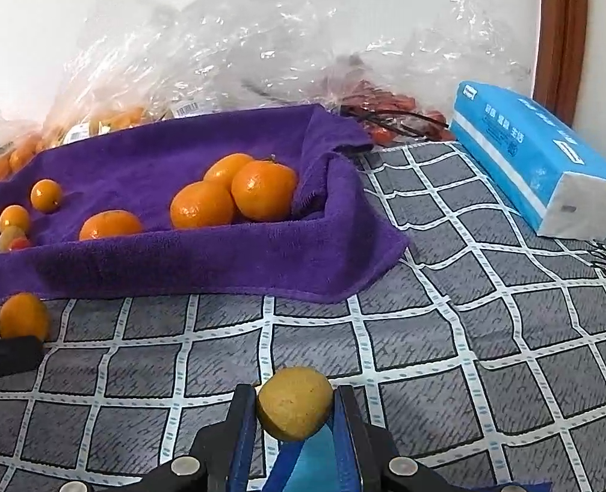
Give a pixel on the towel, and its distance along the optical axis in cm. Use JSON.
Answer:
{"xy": [197, 266], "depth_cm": 18.8}

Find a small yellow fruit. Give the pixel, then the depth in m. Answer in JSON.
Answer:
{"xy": [295, 403], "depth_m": 0.101}

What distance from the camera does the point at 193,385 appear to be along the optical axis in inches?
5.95

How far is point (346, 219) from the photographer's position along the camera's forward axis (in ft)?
0.613

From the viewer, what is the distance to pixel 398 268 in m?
0.199

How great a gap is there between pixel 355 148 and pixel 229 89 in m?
0.159

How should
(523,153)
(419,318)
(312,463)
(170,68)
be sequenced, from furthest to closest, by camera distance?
(170,68) → (523,153) → (419,318) → (312,463)

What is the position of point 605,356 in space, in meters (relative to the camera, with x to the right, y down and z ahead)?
(0.156, 0.049, 0.137)

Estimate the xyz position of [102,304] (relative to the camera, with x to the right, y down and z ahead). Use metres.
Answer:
(-0.119, 0.032, 0.196)

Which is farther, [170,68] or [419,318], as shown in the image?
[170,68]

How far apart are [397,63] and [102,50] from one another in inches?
14.15

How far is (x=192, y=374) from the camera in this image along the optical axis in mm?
155

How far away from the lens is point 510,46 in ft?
1.425

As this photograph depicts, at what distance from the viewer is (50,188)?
0.281 metres

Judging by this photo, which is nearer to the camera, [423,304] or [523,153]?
[423,304]

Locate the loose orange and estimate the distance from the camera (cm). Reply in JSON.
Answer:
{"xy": [23, 316], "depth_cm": 16.1}

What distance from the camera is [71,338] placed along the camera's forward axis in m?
0.176

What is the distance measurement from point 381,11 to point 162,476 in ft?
1.701

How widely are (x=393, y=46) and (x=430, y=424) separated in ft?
1.420

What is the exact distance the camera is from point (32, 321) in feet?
0.538
